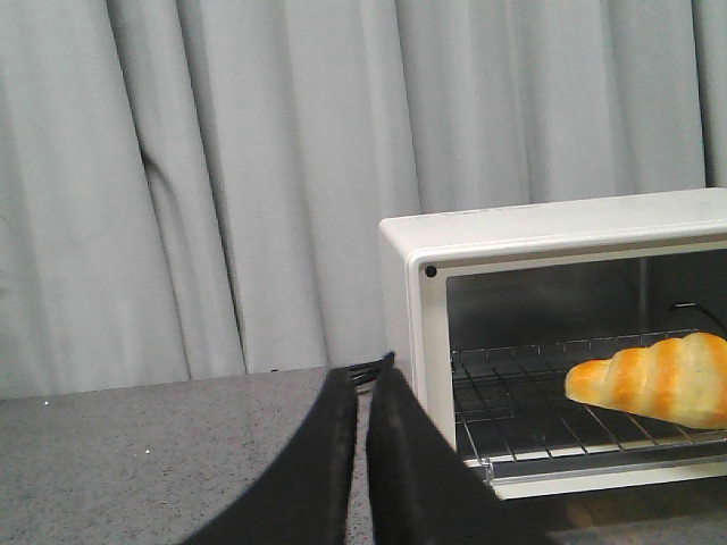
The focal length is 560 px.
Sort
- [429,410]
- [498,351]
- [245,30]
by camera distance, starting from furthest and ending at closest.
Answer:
[245,30] > [498,351] > [429,410]

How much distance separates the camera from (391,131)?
0.677 m

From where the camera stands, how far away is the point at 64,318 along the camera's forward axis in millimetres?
716

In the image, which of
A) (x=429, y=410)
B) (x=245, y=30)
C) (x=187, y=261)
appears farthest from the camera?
(x=187, y=261)

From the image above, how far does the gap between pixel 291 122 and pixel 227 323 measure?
267mm

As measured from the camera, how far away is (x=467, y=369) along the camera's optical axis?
1.791 ft

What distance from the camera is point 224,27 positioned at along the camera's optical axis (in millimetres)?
656

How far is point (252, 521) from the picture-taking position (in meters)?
0.062

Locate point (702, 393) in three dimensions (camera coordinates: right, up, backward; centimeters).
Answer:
(21.4, -9.1, -35.8)

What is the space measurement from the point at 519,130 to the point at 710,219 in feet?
1.200

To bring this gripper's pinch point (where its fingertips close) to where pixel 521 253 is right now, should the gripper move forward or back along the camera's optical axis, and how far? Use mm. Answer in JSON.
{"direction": "forward", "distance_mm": 250}

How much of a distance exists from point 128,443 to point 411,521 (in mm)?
593

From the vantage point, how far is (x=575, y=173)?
70.3 cm

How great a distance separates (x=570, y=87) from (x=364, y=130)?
0.255m

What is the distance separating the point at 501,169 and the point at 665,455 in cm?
40.4

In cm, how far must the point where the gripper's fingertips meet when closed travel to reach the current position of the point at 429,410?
28.0

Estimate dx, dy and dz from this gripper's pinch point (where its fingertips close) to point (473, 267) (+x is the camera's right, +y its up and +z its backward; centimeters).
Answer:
(7.3, 2.1, -25.4)

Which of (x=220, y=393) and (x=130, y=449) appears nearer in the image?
(x=130, y=449)

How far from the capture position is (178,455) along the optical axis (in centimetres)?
54.3

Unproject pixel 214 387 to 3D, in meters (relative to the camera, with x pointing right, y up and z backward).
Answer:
(-0.185, -0.170, -0.694)

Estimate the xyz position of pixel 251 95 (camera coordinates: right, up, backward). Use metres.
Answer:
(-0.134, 0.184, -0.671)

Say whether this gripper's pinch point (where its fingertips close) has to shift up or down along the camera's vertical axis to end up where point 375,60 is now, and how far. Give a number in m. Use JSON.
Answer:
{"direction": "up", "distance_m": 0.257}

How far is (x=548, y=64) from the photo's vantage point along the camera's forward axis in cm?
68.6

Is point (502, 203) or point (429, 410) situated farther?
point (502, 203)

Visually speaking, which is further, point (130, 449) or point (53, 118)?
point (53, 118)

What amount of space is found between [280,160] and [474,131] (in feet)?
0.793

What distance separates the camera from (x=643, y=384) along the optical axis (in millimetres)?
375
